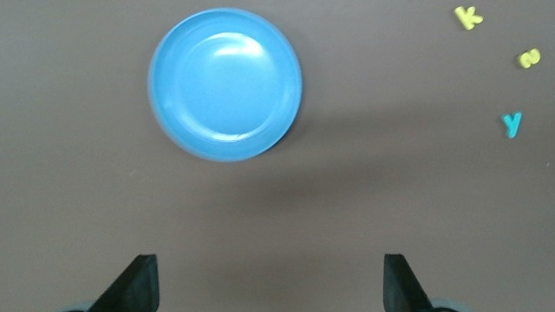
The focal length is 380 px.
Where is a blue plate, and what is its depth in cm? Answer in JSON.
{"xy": [226, 76], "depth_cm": 51.4}
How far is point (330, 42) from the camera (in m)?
0.510
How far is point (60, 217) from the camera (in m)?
0.559
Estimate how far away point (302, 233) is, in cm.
55.4
